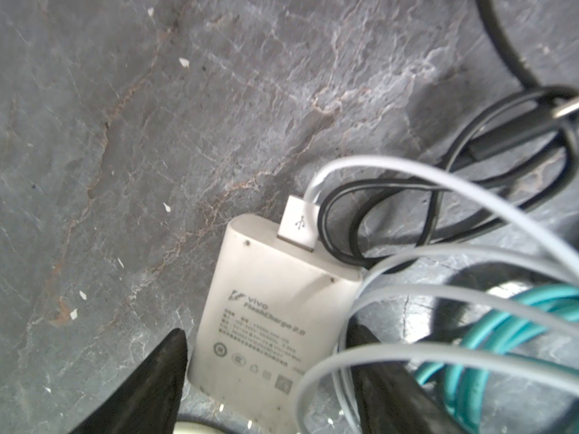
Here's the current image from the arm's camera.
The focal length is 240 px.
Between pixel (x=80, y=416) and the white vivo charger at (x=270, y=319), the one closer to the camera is the white vivo charger at (x=270, y=319).
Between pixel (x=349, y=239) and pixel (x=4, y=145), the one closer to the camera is pixel (x=349, y=239).
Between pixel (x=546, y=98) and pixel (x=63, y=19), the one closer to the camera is pixel (x=546, y=98).
